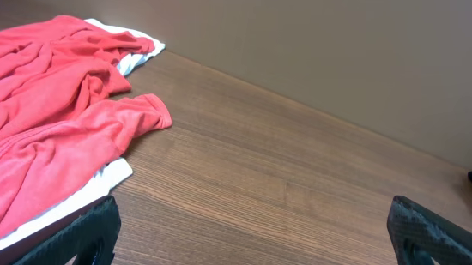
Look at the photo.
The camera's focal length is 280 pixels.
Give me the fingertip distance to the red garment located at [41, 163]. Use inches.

10.0 inches

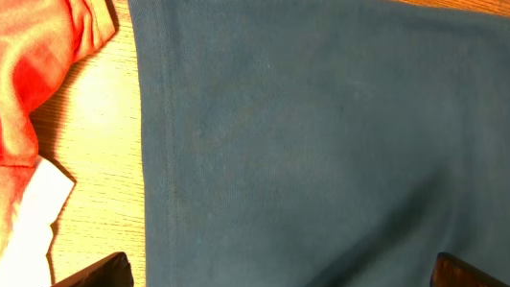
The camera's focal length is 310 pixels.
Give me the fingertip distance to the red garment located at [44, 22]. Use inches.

7.6 inches

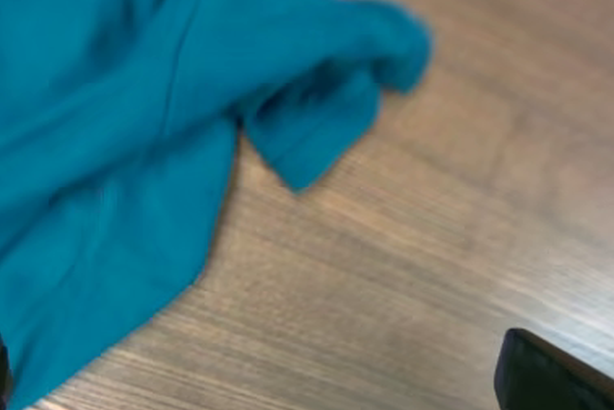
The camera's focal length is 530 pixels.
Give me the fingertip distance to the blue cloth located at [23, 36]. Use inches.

6.8 inches

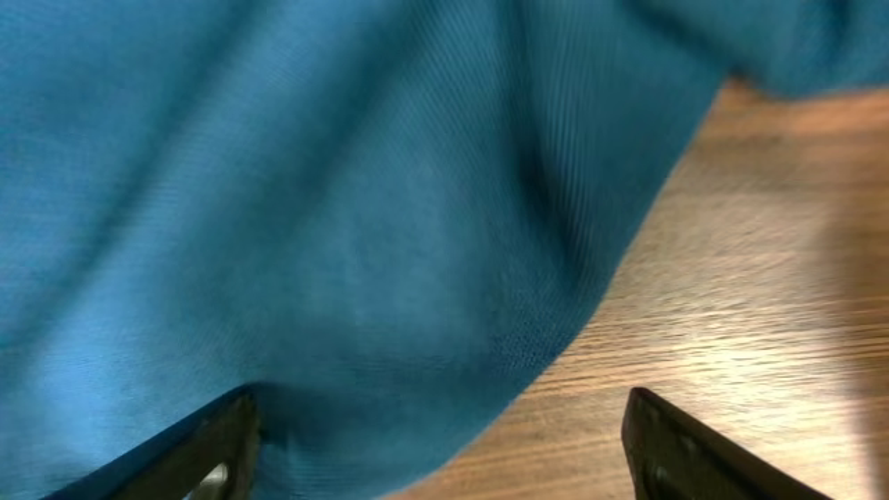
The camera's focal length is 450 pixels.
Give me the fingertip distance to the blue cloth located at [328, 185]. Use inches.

2.1 inches

